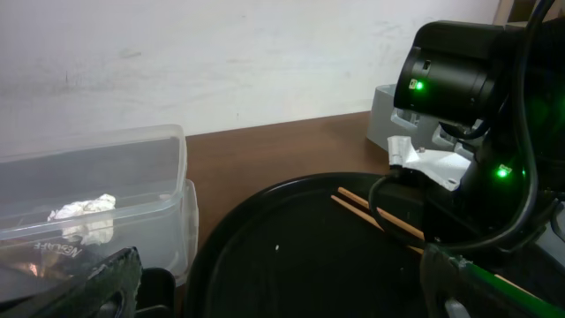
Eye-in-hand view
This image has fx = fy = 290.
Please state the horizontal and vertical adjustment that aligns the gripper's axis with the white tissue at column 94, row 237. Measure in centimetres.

left 15.2 cm / down 8.5 cm

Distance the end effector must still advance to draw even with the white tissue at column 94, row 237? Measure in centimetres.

10.8 cm

